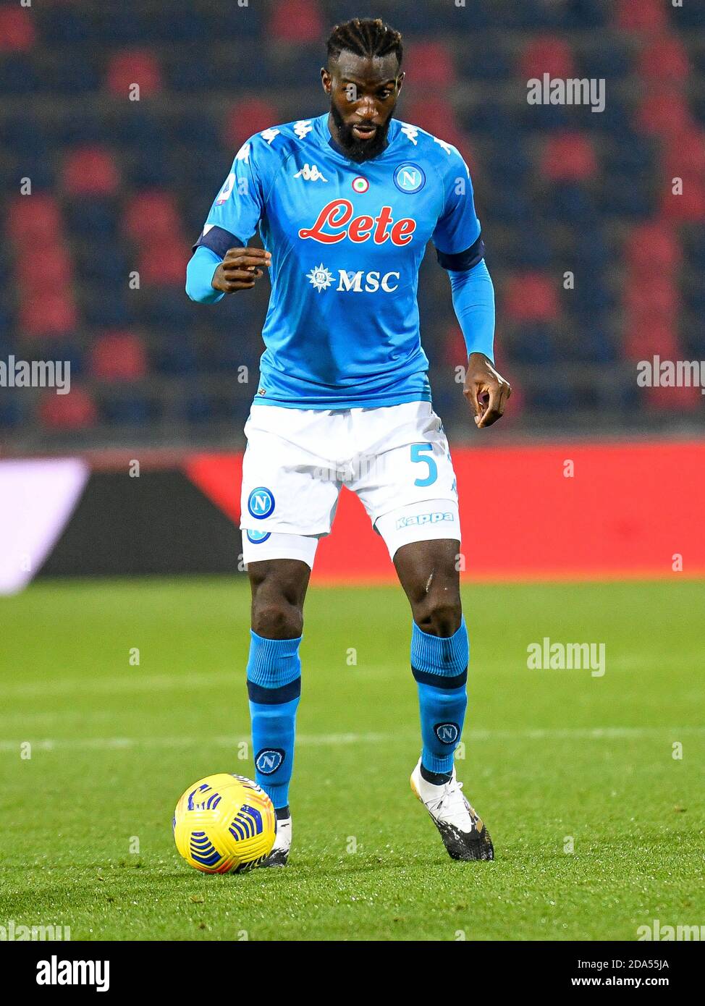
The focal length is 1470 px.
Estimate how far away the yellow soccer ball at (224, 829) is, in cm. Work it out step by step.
Edge pixels: (172, 824), (276, 824)
Real size ≈ 27.2 cm
Size in pixels = 276 - 172 = 104 px
Depth = focal length · real size / size in pixels = 1470 · 27.2 / 104 = 384.5 cm
